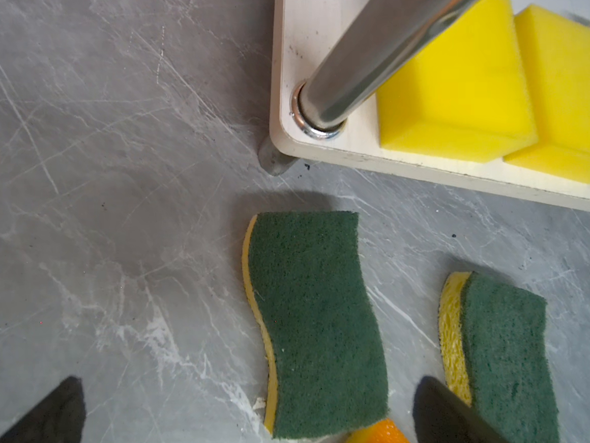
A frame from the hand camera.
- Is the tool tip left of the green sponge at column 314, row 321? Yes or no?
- yes
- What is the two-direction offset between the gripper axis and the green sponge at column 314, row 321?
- You'd move 1.4 inches right and 2.0 inches down.
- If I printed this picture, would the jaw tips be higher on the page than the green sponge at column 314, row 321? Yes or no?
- No.
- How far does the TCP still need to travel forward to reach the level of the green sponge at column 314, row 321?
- The green sponge at column 314, row 321: 3.1 inches.
